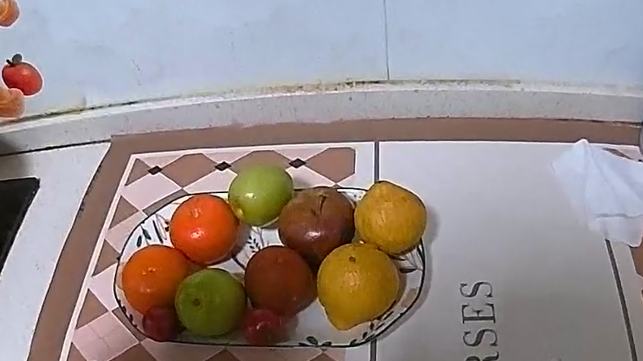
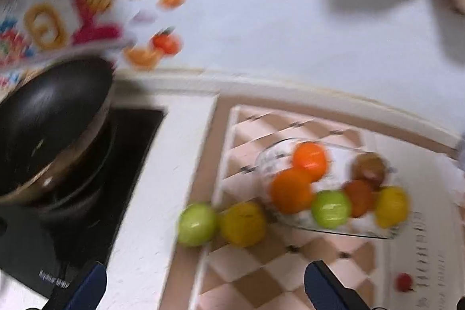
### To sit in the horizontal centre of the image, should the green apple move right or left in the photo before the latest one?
Right

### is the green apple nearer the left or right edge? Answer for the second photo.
Right

